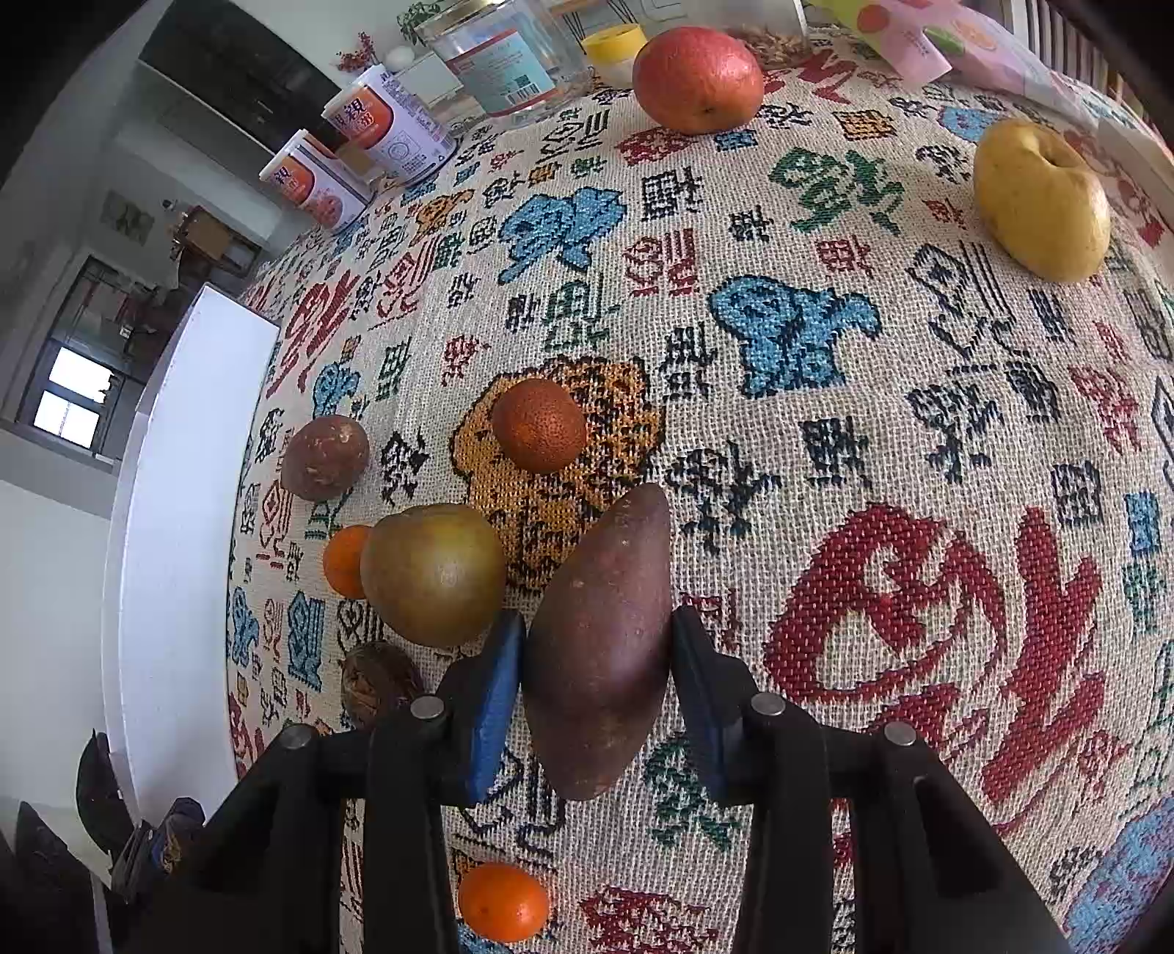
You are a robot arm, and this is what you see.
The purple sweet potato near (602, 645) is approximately 1.4 inches in width.
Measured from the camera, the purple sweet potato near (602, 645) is 3.9 inches away.
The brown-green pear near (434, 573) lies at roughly 4.8 inches from the camera.
